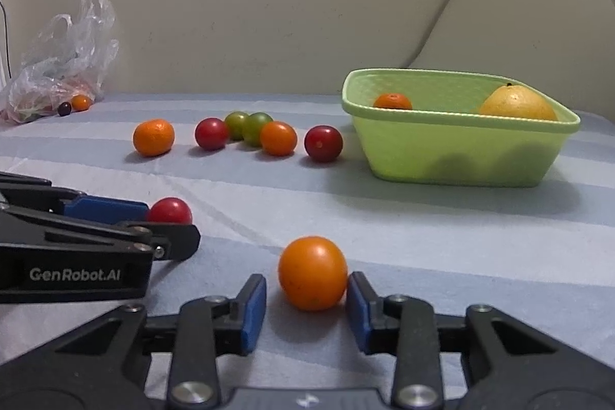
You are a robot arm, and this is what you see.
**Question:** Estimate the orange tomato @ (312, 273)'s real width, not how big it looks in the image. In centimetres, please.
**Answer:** 2.7cm

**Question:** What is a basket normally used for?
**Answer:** It is used for holding or carrying things such as fruit.

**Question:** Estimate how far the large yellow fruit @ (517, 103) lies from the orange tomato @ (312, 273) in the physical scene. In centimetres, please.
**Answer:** 19.3cm

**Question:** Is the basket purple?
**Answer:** No, it's light green.

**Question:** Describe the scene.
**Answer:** Two black grippers with blue pads are working over a table covered by a striped cloth, one around a small orange fruit and the other around a small red one. More small round produce in red, orange and green sits in a row behind them. A basket holding fruit and a clear plastic bag are at the back.

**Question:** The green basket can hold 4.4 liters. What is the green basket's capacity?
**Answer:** The green basket can hold 4.4 liters.

